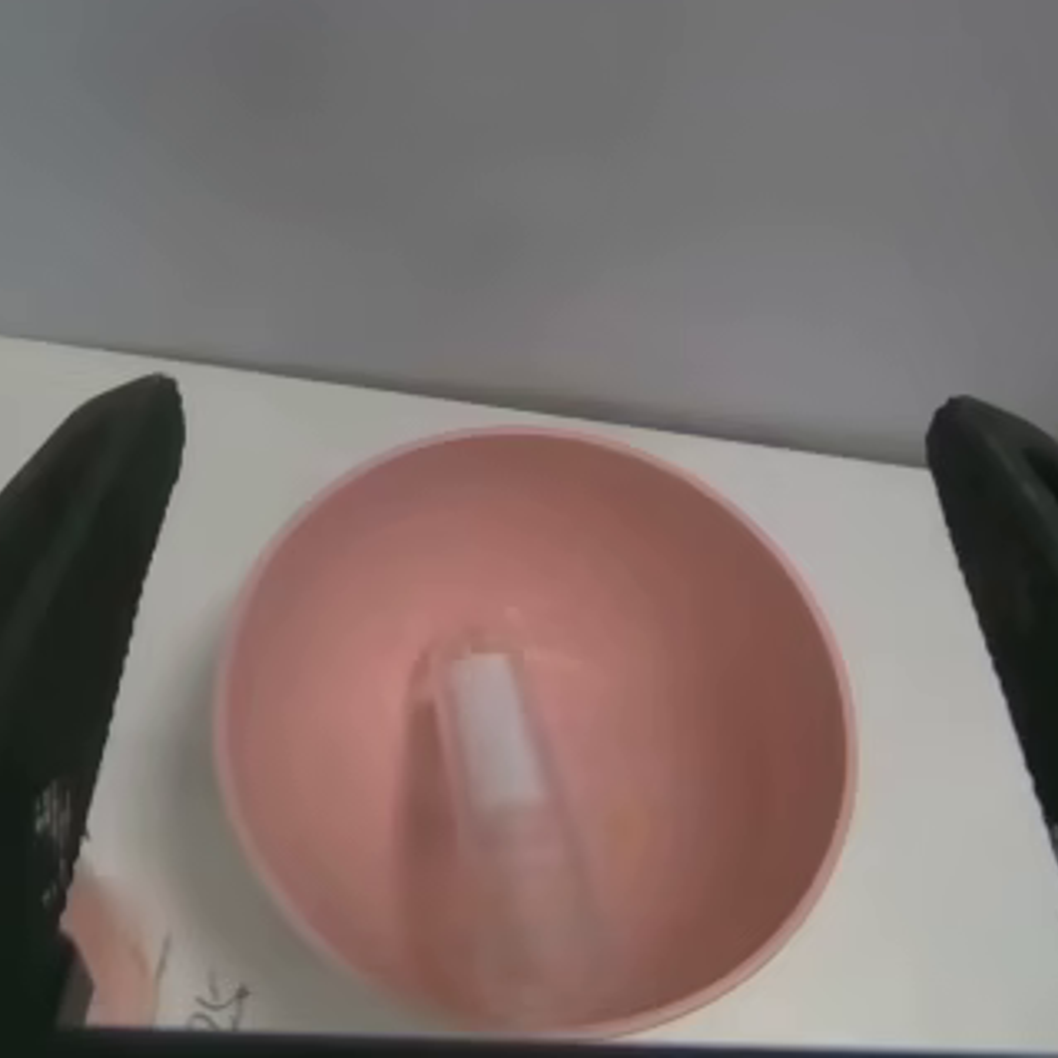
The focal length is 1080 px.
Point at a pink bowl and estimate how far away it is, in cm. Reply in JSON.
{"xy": [525, 532], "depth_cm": 30.9}
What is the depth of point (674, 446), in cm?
38.7
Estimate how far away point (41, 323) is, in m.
0.382
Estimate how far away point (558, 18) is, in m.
0.261
